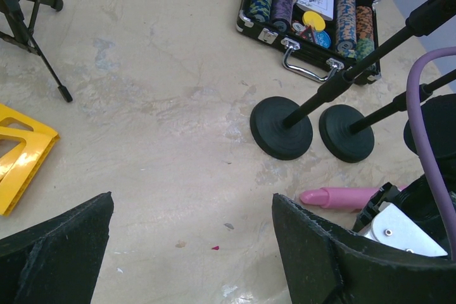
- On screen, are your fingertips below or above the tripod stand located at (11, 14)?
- below
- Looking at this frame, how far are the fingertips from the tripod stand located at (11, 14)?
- 30.4 centimeters
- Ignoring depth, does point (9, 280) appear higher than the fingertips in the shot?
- no
